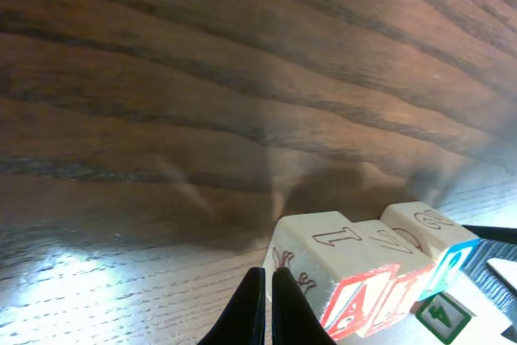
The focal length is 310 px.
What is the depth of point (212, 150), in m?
0.08
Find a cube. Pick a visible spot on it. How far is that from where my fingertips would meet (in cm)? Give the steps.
Where the fingertips would meet: pixel (263, 282), depth ~ 9.5 cm
Cube: pixel (443, 240), depth ~ 12.1 cm
Forward = object depth - fingertip depth = 12.1 - 9.5 = 2.6 cm
Right of the fingertips ~ 7.1 cm
Down from the fingertips ~ -0.7 cm
Distance = sqrt(forward**2 + right**2 + down**2) = sqrt(2.6**2 + 7.1**2 + (-0.7)**2) = 7.6 cm
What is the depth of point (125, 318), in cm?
9.0
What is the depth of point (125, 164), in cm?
6.9
